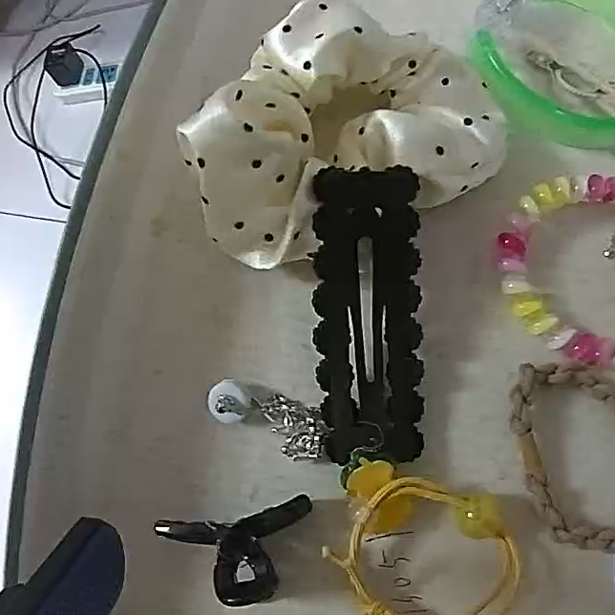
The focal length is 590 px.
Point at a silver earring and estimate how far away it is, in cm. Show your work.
Location: (275, 419)
Edge pixels: (211, 388), (324, 445)
Size in pixels = √((324 - 211)² + (445 - 388)²) = 127 px
Real size ≈ 3.6 cm
Depth = focal length · real size / size in pixels = 590 · 3.6 / 127 = 16.7 cm
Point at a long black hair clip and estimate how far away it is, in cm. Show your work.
Location: (366, 324)
Edge pixels: (364, 168), (370, 459)
Size in pixels = √((370 - 364)² + (459 - 168)²) = 291 px
Real size ≈ 7.8 cm
Depth = focal length · real size / size in pixels = 590 · 7.8 / 291 = 15.8 cm
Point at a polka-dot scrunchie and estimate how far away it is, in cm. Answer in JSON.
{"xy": [323, 123], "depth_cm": 16.2}
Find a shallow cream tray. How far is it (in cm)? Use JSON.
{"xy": [132, 238], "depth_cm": 17.7}
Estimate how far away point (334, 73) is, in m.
0.148
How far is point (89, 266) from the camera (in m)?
0.157
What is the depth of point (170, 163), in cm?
18.1
